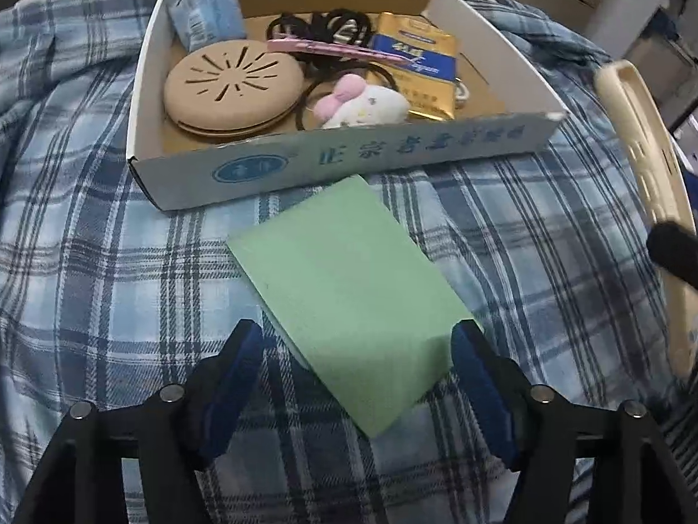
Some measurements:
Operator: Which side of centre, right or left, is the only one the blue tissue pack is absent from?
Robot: right
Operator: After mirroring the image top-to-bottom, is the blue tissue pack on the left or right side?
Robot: left
